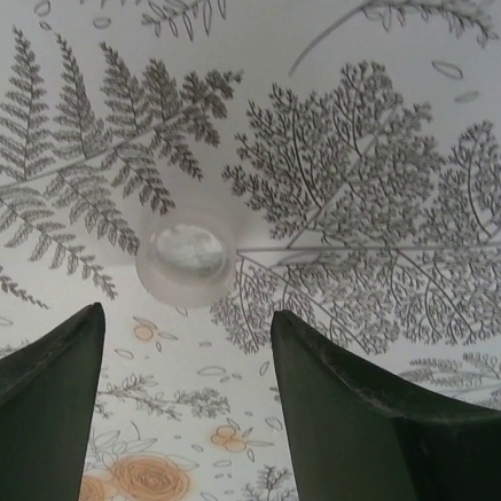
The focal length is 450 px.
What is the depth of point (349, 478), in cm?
7.5
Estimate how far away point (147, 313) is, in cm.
17.2
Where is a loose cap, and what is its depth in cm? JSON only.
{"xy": [187, 257], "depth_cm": 15.8}
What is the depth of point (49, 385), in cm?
9.2
